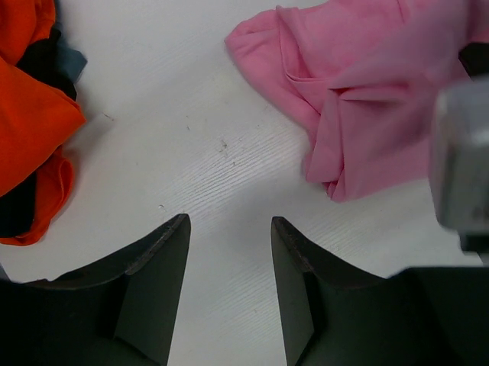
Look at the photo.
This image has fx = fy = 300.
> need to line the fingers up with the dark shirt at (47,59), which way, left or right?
Left.
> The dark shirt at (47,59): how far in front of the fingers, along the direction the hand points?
8 inches.
